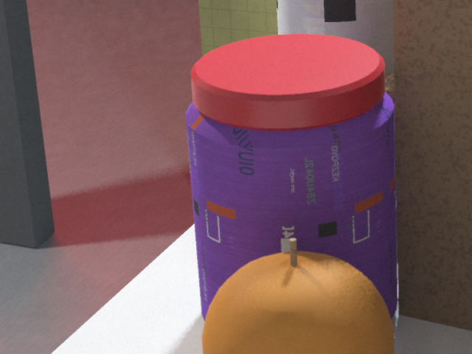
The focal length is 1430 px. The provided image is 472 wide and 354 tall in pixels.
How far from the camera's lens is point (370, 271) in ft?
1.898

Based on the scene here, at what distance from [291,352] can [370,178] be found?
3.73 inches

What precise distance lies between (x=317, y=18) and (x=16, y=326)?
5.231ft

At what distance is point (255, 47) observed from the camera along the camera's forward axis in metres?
0.596

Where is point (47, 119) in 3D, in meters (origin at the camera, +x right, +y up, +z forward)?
(-0.406, 0.125, 3.080)

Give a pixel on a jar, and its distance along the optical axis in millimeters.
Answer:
(293, 157), 546 millimeters

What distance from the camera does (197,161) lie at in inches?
22.55

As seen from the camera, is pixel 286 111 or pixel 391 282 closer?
pixel 286 111

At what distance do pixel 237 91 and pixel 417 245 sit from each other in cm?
11.0

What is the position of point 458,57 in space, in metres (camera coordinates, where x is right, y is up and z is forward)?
(0.087, 0.046, 0.556)

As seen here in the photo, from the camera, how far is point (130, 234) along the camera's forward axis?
99.38 inches

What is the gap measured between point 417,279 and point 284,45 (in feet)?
0.374

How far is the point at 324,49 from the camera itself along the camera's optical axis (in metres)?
0.589

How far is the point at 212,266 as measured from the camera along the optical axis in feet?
1.923

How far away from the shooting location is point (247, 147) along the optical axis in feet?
1.800

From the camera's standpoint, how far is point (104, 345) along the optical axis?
1.995 feet

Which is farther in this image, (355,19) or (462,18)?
(355,19)

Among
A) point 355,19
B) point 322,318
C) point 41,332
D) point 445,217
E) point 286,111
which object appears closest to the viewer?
point 322,318
